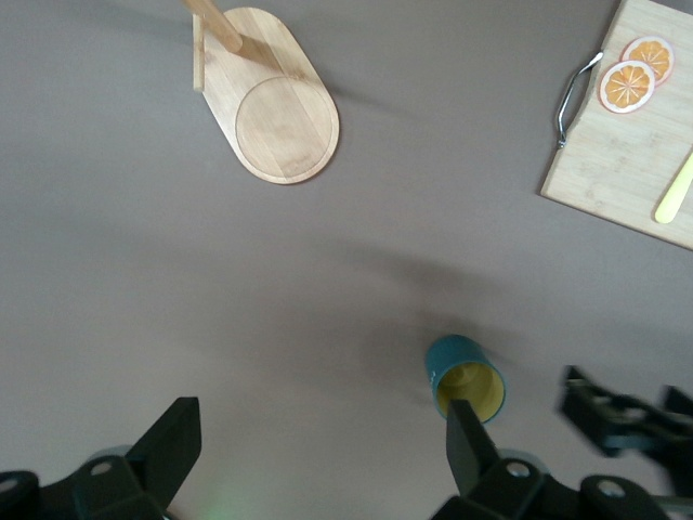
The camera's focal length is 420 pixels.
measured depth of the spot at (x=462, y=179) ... 20.8 inches
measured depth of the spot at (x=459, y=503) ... 3.4 inches
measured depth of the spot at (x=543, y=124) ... 20.2 inches
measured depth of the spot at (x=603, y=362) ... 22.0 inches
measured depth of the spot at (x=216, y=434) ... 23.7 inches
